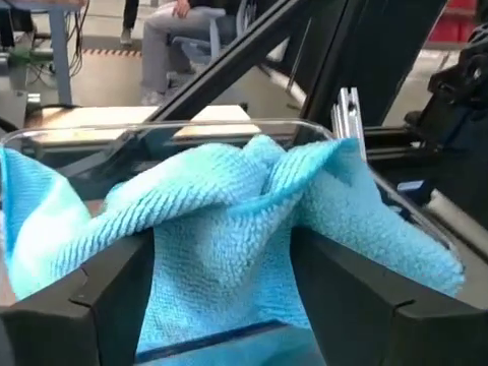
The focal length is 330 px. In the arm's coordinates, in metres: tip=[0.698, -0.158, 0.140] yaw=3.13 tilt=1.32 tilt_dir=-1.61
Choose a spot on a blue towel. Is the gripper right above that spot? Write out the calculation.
Blue towel: pixel (215, 224)
Spot straight below the gripper: (226, 243)
Gap right in the picture ≈ -0.006 m
Gap up in the picture ≈ -0.008 m, after correcting for the viewing angle (in raw pixels, the point is above the landing spot)
Picture right, in the arm's axes = (cos(yaw), sin(yaw)) = (cos(3.13), sin(3.13)) = (-1.000, 0.012)
Picture up, in the arm's axes = (-sin(yaw), cos(yaw)) = (-0.012, -1.000)
Move = gap right * picture right + gap up * picture up = -0.006 * (-1.000, 0.012) + (-0.008) * (-0.012, -1.000) = (0.006, 0.008) m
Target = tip + move = (0.698, -0.158) + (0.006, 0.008) = (0.704, -0.150) m
Distance to move = sqrt(0.006^2 + 0.008^2) = 0.010 m
Lined up (within 0.02 m)? 0.010 < 0.02, so yes
